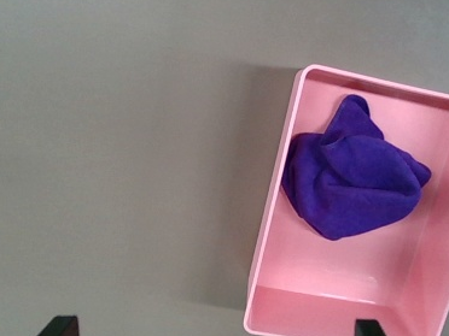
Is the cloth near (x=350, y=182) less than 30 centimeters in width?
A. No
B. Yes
B.

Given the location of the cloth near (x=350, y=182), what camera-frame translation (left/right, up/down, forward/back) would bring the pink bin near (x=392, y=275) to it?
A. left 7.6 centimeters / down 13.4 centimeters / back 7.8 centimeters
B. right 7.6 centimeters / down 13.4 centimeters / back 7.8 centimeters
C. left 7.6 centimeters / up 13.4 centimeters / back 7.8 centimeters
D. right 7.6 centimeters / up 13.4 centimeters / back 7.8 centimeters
C.

